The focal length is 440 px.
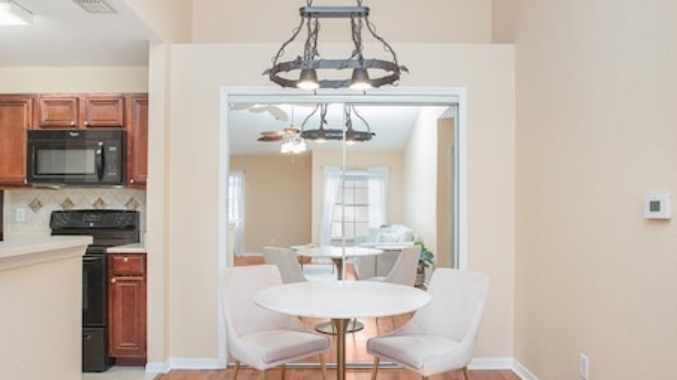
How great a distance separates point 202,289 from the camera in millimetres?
3381

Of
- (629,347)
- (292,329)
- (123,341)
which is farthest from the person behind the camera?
(123,341)

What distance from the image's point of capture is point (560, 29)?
2761 millimetres

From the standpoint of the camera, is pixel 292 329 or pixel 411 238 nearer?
pixel 292 329

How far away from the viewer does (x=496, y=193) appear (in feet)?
11.4

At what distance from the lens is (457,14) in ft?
13.5

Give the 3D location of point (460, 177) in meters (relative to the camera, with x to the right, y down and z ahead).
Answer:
(0.97, -0.10, 3.50)

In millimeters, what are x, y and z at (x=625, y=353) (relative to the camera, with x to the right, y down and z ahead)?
(1373, 787, 2055)

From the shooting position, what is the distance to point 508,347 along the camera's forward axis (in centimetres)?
339

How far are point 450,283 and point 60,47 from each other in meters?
3.46

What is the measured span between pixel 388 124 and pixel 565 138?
134cm

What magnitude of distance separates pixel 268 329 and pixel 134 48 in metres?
2.48

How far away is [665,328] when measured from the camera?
1814mm

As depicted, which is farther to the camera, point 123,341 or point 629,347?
point 123,341

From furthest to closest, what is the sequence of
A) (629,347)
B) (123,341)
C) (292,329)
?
(123,341), (292,329), (629,347)

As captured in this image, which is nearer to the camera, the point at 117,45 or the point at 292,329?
the point at 292,329

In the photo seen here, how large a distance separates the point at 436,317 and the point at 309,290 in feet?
2.82

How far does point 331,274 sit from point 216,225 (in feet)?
3.23

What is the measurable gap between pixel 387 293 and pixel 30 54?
11.7 ft

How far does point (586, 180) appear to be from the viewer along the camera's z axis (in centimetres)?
244

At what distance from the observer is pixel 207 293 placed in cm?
338

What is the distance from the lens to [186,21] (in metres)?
3.91

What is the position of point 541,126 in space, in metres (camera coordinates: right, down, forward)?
(1.39, -0.43, 3.01)
